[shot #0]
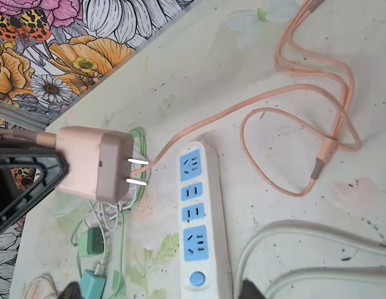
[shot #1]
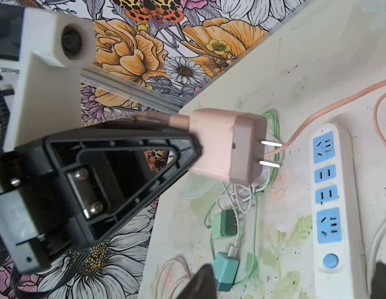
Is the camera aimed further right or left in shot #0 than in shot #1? right
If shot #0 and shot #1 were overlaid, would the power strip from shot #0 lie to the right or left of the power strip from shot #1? left
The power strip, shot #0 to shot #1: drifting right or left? right
